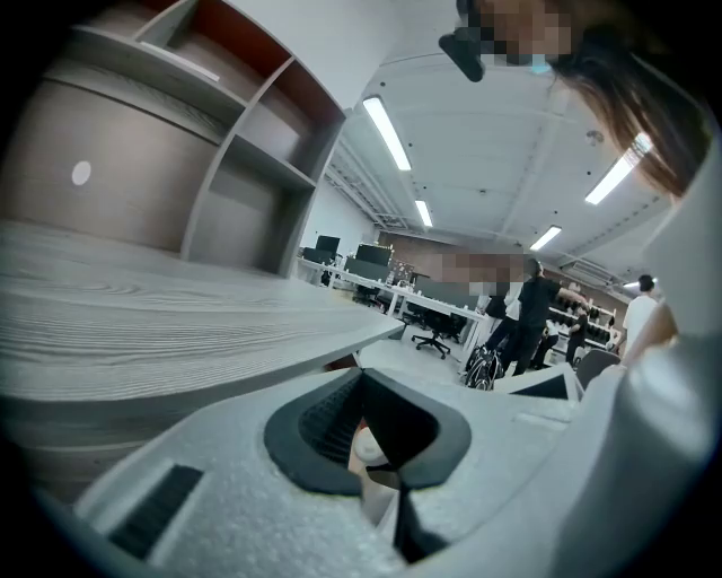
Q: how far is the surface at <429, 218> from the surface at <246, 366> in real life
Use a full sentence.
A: The distance of the surface at <246, 366> from the surface at <429, 218> is about 440.7 cm.
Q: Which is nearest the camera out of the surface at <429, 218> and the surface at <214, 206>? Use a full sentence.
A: Looking at the surface at <429, 218> and the surface at <214, 206>, the camera sits closer to the surface at <214, 206>.
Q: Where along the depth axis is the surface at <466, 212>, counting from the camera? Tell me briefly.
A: The scene depth at the surface at <466, 212> is 343.6 cm.
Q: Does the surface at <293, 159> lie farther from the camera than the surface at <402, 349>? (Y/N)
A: N.
